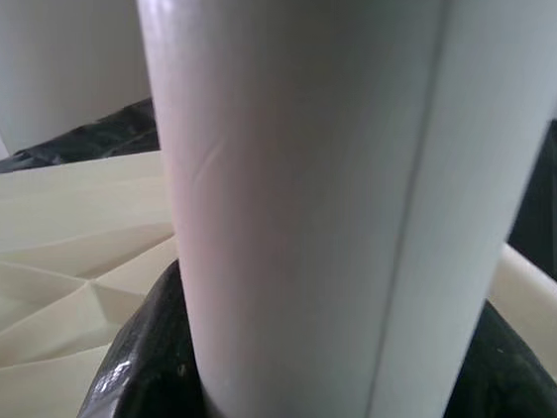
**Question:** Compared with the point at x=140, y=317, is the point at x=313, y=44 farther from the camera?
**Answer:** no

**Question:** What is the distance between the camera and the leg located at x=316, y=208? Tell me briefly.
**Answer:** The estimated depth of the leg located at x=316, y=208 from the camera is 2.0 inches.

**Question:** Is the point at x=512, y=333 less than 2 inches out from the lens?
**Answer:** no

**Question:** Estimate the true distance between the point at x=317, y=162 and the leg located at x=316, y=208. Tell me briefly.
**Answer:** As the crow flies, the point at x=317, y=162 to the leg located at x=316, y=208 is 0.2 inches.

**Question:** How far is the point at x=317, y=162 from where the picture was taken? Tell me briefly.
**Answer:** The point at x=317, y=162 appears at a camera distance of 1.9 inches.

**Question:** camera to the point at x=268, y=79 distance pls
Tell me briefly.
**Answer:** The estimated depth of the point at x=268, y=79 from the camera is 1.8 inches.

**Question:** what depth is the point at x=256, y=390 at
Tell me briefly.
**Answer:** From the viewpoint of this photo, the point at x=256, y=390 is 2.1 inches away.

